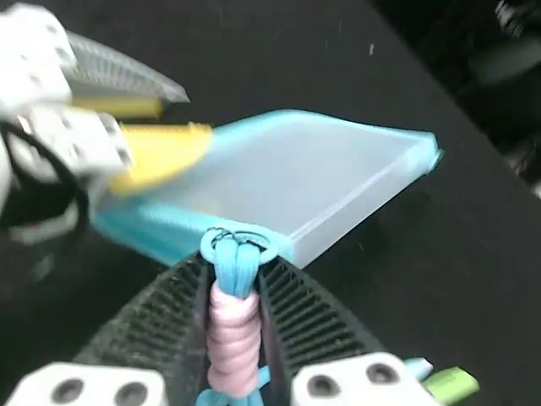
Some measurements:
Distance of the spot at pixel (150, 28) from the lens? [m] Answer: Roughly 0.338 m.
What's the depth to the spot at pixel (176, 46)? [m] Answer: Roughly 0.338 m.
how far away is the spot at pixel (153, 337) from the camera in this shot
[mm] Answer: Roughly 87 mm.
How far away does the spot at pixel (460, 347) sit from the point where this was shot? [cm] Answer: Roughly 29.6 cm.
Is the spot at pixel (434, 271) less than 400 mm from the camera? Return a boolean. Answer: True
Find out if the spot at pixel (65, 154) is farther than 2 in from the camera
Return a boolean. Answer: True
